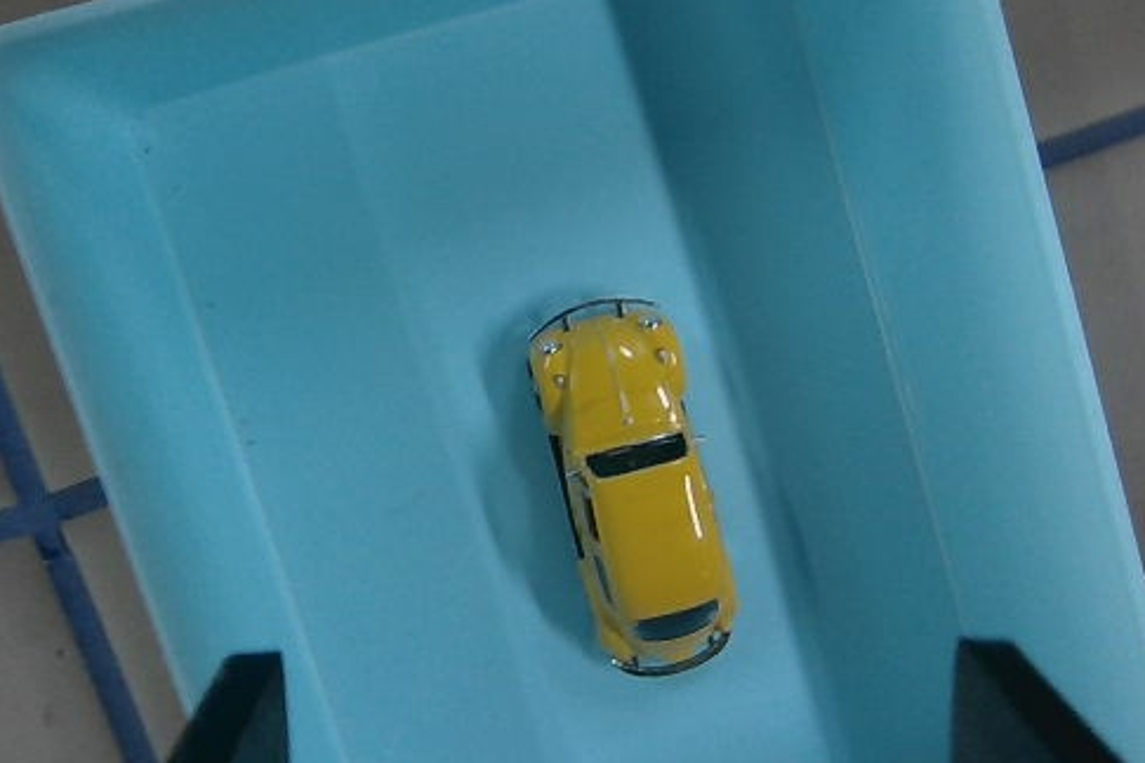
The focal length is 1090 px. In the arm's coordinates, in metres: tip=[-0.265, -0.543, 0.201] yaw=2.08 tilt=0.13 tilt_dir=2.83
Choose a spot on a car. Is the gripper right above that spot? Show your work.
Car: at (606, 359)
Where the gripper would land: (510, 453)
Error right in the picture ≈ 0.029 m
Error up in the picture ≈ 0.033 m
Picture right, in the arm's axes = (cos(yaw), sin(yaw)) = (cos(2.08), sin(2.08)) = (-0.487, 0.873)
Picture up, in the arm's axes = (-sin(yaw), cos(yaw)) = (-0.873, -0.487)
Move = error right * picture right + error up * picture up = 0.029 * (-0.487, 0.873) + 0.033 * (-0.873, -0.487) = (-0.043, 0.009) m
New position = tip + move = (-0.265, -0.543) + (-0.043, 0.009) = (-0.308, -0.534) m
Length of the move = sqrt((-0.043)^2 + 0.009^2) = 0.044 m
Lined up (within 0.02 m)? 0.044 >= 0.02, so no
